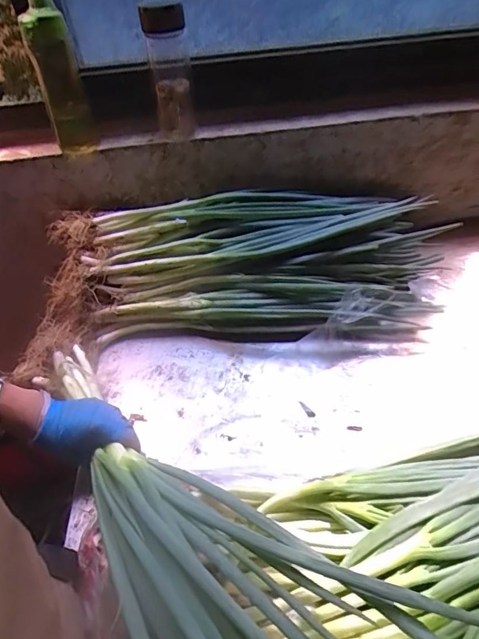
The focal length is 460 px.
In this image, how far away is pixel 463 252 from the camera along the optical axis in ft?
2.697

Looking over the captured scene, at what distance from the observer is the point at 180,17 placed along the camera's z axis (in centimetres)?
68.5

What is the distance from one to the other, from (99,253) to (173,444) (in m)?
0.340

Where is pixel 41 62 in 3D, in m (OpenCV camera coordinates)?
(-0.293, -0.381, 0.689)

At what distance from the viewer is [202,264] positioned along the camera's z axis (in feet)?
2.360

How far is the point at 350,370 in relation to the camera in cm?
64.8

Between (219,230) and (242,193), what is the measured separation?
87mm

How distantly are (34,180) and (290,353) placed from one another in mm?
521

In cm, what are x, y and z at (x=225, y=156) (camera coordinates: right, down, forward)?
(-2.6, -29.6, 83.6)

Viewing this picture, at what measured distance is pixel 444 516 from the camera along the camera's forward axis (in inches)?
17.25

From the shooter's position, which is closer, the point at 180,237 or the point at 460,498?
the point at 460,498

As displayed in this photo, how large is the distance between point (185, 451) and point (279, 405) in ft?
0.456

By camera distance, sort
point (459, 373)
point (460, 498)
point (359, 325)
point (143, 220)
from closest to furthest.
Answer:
1. point (460, 498)
2. point (459, 373)
3. point (359, 325)
4. point (143, 220)

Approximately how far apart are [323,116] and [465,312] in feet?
1.323

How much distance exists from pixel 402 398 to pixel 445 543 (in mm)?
216

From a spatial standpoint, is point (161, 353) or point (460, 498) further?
point (161, 353)

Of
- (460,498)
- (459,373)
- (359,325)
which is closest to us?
(460,498)

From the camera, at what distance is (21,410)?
1.678 ft

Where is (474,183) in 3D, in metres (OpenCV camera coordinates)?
(0.444, -0.258, 0.862)

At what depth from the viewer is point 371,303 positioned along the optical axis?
2.164ft

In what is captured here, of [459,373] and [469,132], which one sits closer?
[459,373]

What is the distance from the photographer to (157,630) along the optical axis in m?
0.384

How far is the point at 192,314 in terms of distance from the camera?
2.353ft
